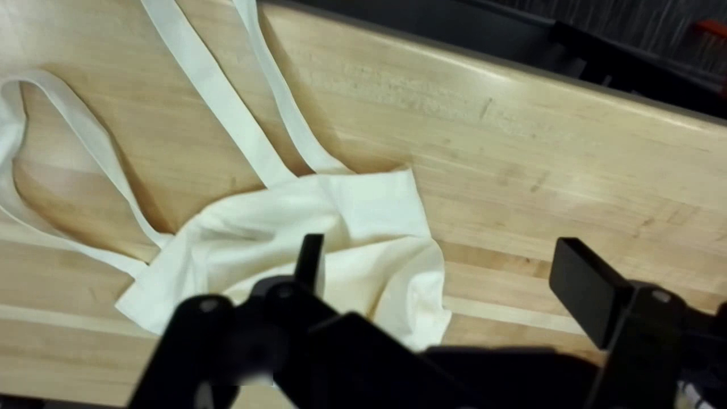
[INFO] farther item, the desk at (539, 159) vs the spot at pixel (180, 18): The desk at (539, 159).
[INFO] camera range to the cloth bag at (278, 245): 399 millimeters.
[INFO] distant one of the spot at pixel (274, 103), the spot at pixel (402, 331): The spot at pixel (402, 331).
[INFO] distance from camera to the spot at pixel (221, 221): 409 millimeters.
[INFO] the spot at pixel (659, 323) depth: 97 millimeters.
